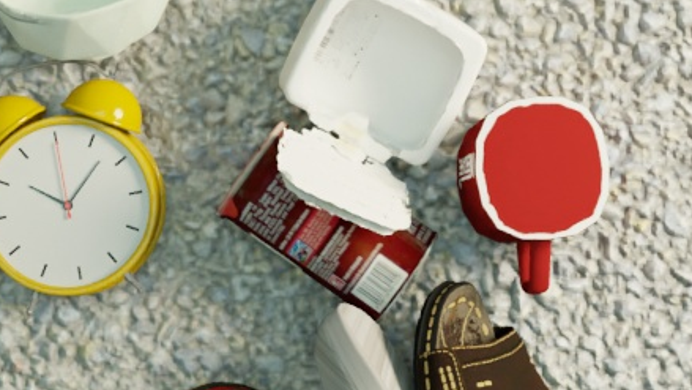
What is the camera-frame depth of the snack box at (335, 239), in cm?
89.2
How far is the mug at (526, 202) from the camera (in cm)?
88.7
